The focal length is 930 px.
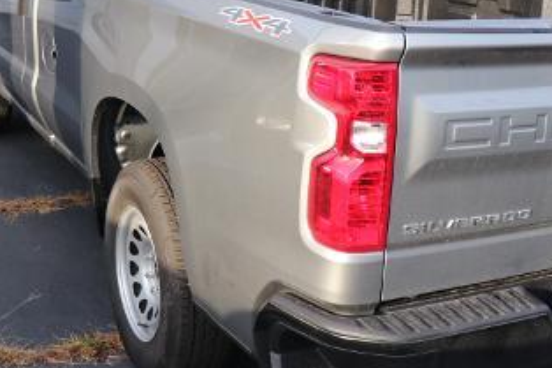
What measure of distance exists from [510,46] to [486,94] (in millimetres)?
141

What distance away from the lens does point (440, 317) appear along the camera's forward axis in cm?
245

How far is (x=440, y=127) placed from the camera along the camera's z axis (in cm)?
234

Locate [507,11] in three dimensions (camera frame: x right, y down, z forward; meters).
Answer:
(1.09, -0.81, 4.29)

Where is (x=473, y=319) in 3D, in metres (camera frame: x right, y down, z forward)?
(0.52, 0.35, 2.45)

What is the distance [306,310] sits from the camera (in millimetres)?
2464

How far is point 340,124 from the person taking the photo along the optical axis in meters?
2.31

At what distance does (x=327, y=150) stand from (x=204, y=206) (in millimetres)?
649

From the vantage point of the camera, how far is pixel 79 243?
4.97 meters

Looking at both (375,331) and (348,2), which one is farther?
(348,2)

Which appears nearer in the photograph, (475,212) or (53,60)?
(475,212)

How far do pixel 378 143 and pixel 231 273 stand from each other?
27.8 inches

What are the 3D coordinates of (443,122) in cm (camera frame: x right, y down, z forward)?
(43, -16, 235)

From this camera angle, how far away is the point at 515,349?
2.50 m

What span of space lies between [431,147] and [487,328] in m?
0.50

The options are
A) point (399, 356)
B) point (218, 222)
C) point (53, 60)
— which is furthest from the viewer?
point (53, 60)

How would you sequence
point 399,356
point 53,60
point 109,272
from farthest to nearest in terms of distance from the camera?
point 53,60
point 109,272
point 399,356

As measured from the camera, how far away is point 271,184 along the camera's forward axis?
2525mm

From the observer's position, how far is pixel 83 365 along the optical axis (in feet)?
12.4

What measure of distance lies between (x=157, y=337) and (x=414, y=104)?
154 centimetres

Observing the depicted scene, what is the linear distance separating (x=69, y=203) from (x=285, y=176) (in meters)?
3.35

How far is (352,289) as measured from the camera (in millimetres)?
2389

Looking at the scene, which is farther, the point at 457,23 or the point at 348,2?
the point at 348,2
